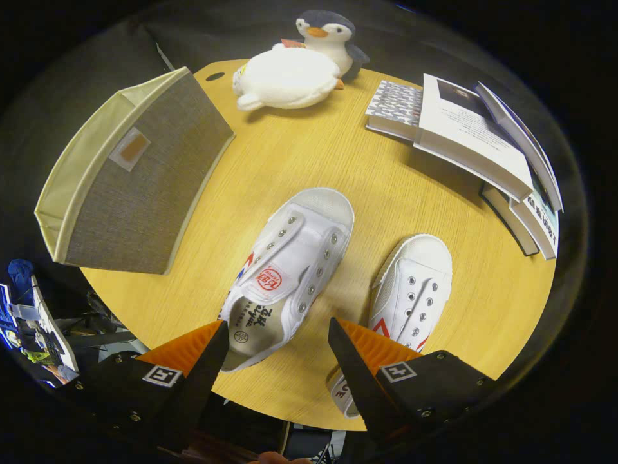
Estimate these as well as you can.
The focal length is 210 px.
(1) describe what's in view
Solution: A wrist or gripper camera looks down at a round light-wood table with a pair of white sneakers, a grey fabric bin, some books and penguin-like toys, with the open gripper's orange-and-black fingers in the foreground.
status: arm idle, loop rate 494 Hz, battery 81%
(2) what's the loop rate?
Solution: The loop rate is 494 Hz.
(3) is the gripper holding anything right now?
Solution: No, the jaws are open with nothing gripped between them.
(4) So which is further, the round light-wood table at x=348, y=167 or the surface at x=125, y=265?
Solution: the round light-wood table at x=348, y=167
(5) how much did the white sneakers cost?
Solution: Can't tell from the photo.
